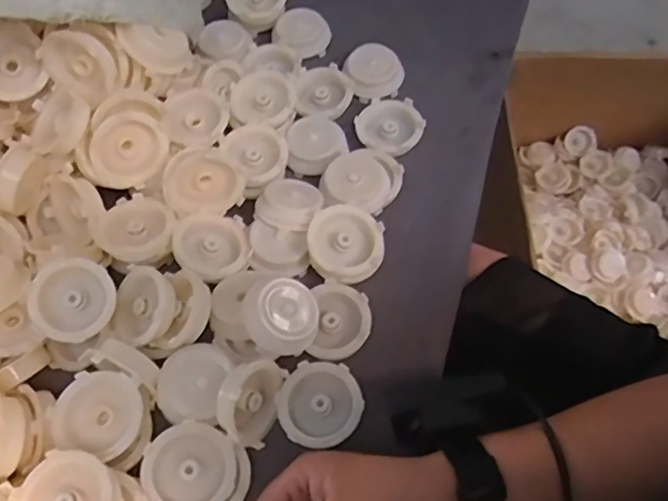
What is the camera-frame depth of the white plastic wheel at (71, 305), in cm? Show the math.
Edge pixels: (26, 301), (116, 301)
Actual size parallel to the image plane ≈ 5.9 cm
Size in pixels = 116 - 26 = 90 px
Focal length ≈ 580 px
Depth = focal length * actual size / size in pixels = 580 * 5.9 / 90 = 38.0 cm
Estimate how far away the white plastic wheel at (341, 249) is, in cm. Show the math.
Edge pixels: (345, 204), (345, 284)
Actual size parallel to the image plane ≈ 5.7 cm
Size in pixels = 284 - 204 = 80 px
Depth = focal length * actual size / size in pixels = 580 * 5.7 / 80 = 41.3 cm
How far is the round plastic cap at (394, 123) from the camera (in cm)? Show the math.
Edge pixels: (353, 123), (426, 123)
Actual size parallel to the image plane ≈ 6.0 cm
Size in pixels = 426 - 353 = 73 px
Depth = focal length * actual size / size in pixels = 580 * 6.0 / 73 = 47.7 cm
